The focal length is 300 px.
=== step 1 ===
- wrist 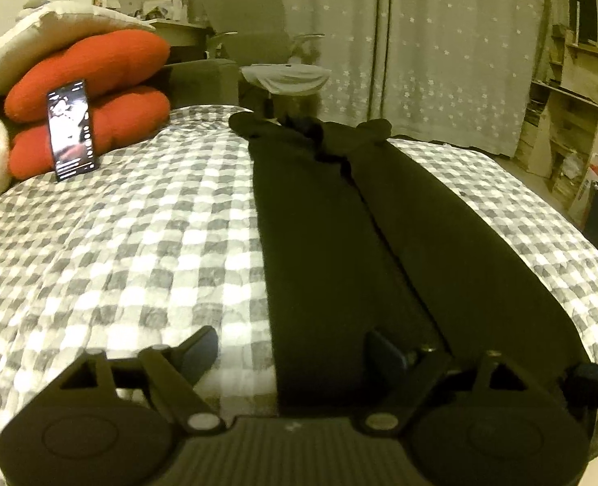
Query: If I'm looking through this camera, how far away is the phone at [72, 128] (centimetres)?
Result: 34.1
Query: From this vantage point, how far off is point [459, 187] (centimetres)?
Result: 31.7
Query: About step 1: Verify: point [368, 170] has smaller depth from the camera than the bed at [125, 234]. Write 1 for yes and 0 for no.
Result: 0
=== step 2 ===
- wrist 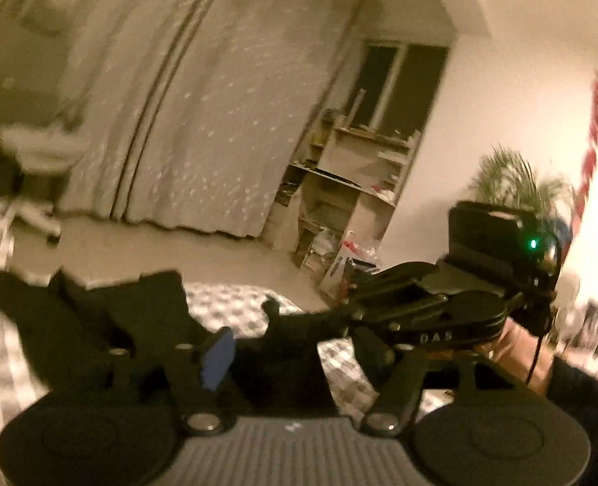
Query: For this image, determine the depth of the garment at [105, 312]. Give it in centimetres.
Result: 20.7
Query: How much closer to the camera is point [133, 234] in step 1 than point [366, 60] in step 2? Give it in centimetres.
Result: 220.0
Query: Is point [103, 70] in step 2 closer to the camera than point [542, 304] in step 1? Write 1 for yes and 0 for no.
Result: 0
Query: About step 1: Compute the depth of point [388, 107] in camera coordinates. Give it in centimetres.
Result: 170.6
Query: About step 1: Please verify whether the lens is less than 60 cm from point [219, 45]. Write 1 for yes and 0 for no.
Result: 0
